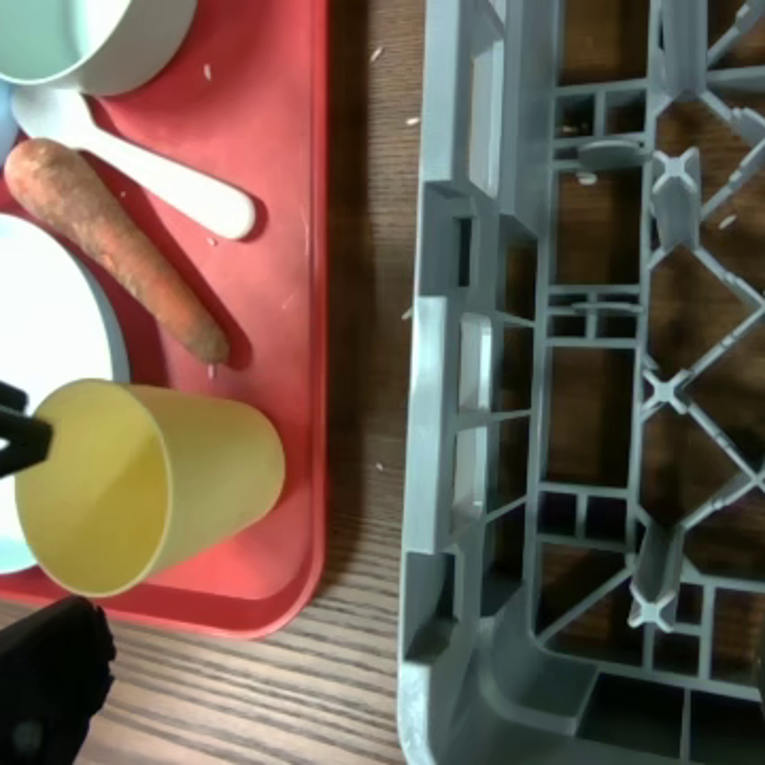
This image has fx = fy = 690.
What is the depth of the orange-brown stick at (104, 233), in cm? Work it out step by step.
Physical size ≈ 14.0 cm
Endpoints: (17, 146), (227, 356)
Apparent size = √((227 − 17)² + (356 − 146)²) = 297 px
Depth = focal length × physical size ÷ apparent size = 690 × 14.0 ÷ 297 = 32.5 cm
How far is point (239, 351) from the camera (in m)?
0.314
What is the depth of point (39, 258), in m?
0.346
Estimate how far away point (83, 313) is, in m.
0.343
